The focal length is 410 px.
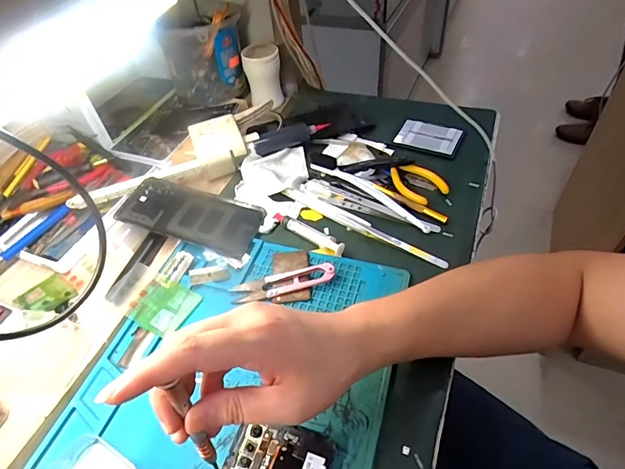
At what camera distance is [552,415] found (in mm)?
1148

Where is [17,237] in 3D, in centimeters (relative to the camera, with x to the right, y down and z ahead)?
(-34.4, 0.4, 47.9)

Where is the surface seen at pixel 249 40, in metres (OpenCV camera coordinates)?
(-0.105, -0.320, 0.678)

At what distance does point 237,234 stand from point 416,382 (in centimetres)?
24.0

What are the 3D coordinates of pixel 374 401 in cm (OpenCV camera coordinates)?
(4.9, 13.3, 32.5)

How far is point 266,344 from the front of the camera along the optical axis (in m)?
0.226

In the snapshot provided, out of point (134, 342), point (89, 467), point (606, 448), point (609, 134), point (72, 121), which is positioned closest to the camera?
point (89, 467)

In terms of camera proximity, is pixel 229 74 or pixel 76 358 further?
pixel 229 74

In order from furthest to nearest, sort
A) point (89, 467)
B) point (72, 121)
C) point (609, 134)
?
point (609, 134) > point (72, 121) > point (89, 467)

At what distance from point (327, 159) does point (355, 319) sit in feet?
0.873

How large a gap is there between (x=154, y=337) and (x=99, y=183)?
0.262 metres

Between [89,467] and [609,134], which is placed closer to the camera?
[89,467]

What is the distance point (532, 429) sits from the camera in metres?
0.544

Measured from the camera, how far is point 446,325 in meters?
0.306

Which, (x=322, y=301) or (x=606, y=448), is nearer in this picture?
(x=322, y=301)

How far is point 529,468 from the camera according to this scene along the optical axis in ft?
1.605

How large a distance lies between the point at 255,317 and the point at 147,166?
1.303ft

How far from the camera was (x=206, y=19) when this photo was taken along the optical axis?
24.84 inches

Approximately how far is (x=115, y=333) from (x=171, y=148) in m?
0.294

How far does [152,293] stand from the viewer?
41.0 centimetres

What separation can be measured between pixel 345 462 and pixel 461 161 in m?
0.364

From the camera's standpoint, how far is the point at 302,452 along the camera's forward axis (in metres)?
0.298

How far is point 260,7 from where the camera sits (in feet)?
1.952
